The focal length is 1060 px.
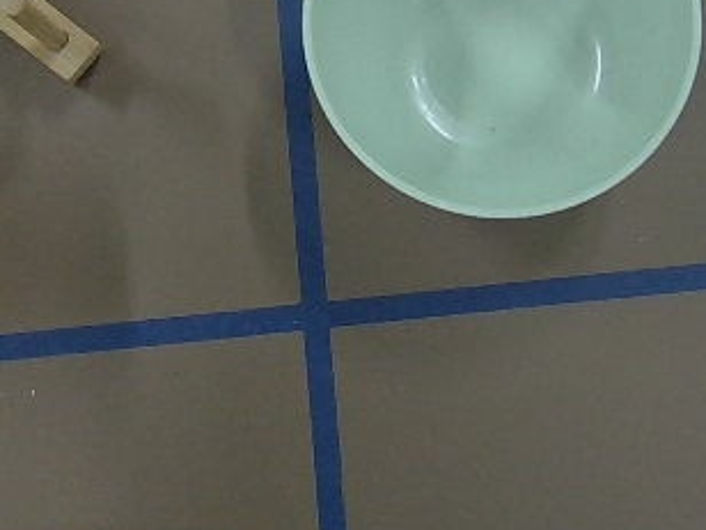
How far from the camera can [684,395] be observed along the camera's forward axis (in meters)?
0.39

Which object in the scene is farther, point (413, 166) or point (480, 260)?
point (480, 260)

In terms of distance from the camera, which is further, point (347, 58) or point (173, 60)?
point (173, 60)

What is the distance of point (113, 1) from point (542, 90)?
0.564 ft

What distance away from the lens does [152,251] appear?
415 mm

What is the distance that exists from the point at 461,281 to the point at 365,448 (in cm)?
7.2

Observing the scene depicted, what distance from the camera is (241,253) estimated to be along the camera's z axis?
0.41 m

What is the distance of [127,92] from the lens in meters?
0.42

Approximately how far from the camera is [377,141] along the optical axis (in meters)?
0.36

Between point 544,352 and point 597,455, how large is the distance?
42mm

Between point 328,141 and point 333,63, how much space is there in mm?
53

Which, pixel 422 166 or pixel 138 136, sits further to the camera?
pixel 138 136

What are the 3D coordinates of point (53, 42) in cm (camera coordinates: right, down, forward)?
(-11.0, -8.2, 39.7)

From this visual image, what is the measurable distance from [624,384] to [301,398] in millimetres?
121

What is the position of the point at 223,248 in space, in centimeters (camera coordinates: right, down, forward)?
(-4.9, -0.6, 41.2)

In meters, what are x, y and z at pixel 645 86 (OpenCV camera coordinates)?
(0.101, -0.062, 0.359)

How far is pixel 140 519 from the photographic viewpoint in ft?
1.34

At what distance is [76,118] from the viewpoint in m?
0.42

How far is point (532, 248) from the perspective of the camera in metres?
0.40

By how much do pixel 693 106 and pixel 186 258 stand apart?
0.665 ft

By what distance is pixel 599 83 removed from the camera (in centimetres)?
38.3
